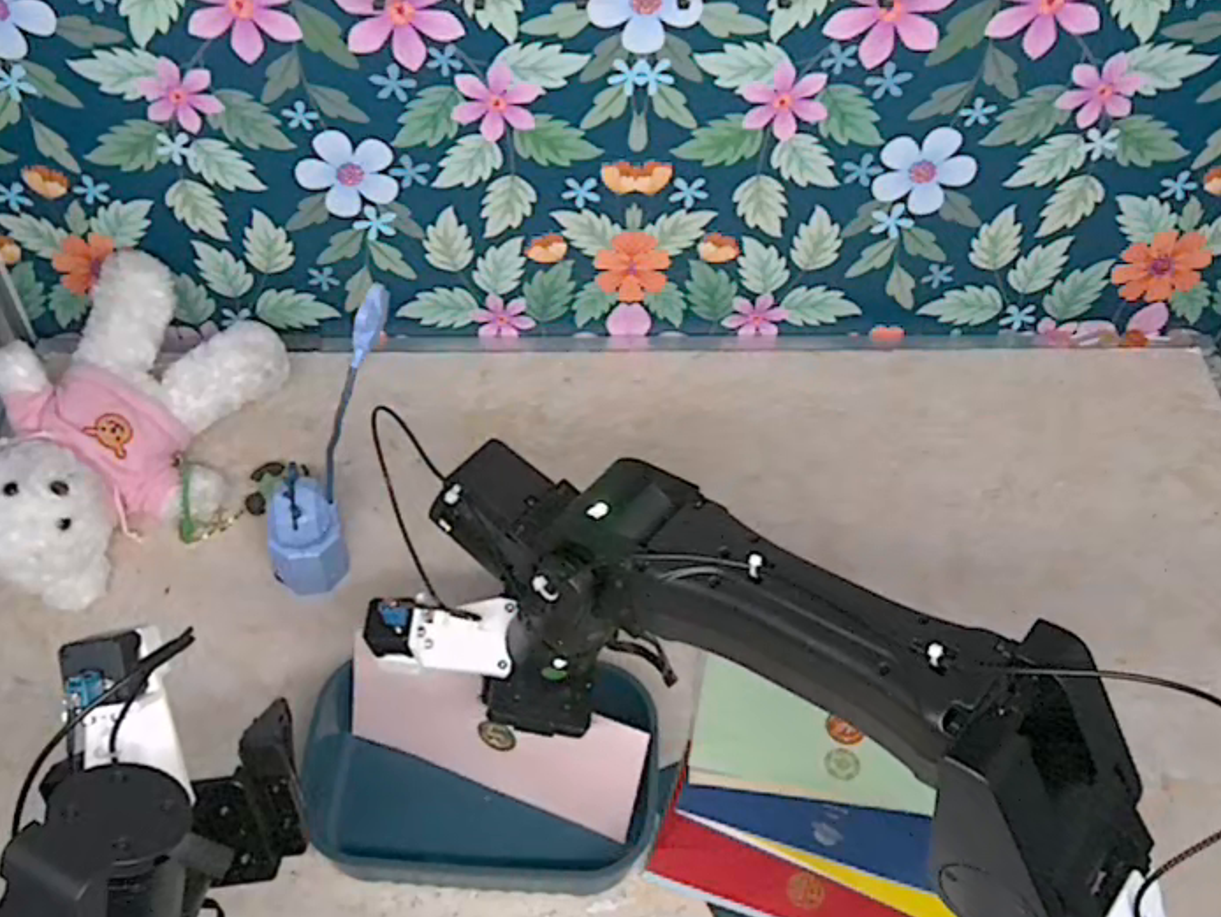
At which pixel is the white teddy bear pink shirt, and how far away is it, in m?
(94, 453), 1.042 m
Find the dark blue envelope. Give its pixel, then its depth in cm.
(908, 843), 91.2 cm
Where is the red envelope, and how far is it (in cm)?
(697, 858), 91.6 cm
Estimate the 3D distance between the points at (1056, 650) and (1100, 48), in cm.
65.1
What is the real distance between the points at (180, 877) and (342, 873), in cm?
38.1
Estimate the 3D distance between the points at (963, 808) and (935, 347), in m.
0.759
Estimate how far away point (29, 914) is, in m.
0.501
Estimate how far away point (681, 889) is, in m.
0.895
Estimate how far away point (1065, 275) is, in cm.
120.7
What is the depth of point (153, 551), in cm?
107.5
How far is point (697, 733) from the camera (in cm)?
95.6
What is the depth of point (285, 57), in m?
1.027
